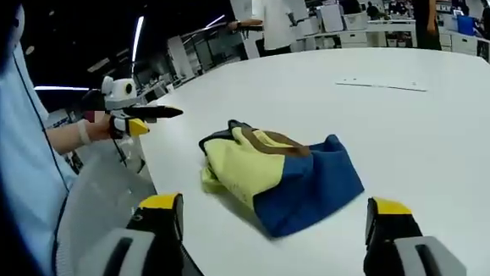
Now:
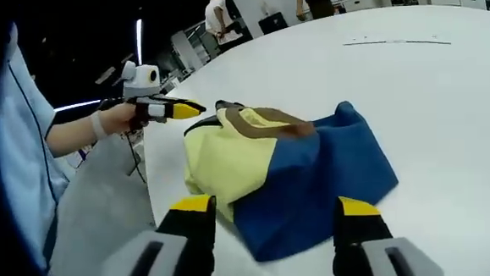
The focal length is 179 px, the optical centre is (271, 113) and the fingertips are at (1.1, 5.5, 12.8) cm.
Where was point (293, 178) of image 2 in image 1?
[296, 182]
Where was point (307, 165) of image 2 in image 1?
[306, 175]
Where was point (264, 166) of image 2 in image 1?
[278, 173]
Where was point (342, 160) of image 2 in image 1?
[328, 174]
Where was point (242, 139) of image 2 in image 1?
[258, 153]
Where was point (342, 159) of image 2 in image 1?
[328, 173]
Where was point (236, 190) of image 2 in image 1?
[257, 188]
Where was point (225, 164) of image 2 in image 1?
[246, 170]
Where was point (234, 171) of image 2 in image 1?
[254, 175]
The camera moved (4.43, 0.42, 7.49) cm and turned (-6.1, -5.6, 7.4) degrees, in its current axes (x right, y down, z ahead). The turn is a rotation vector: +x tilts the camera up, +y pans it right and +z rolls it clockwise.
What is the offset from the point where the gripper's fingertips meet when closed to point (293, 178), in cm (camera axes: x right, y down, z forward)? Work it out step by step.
Match in image 1: (296, 182)
Lens distortion: too large to triangulate
Depth by eye ≈ 14.3 cm
Right of the camera ≈ 1.8 cm
Down from the camera ≈ 5.4 cm
Offset = (right, down, depth) - fingertips = (1.8, 5.4, 14.3) - (1.1, 5.5, 12.8) = (0.7, -0.1, 1.5) cm
Is that point where the fingertips would close? no
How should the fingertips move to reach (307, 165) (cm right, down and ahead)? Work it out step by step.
Match in image 1: (306, 175)
Lens distortion: too large to triangulate
Depth by eye ≈ 15.1 cm
Right of the camera ≈ 3.2 cm
Down from the camera ≈ 4.5 cm
Offset = (right, down, depth) - fingertips = (3.2, 4.5, 15.1) - (1.1, 5.5, 12.8) = (2.1, -1.0, 2.3) cm
Is that point where the fingertips would close? no
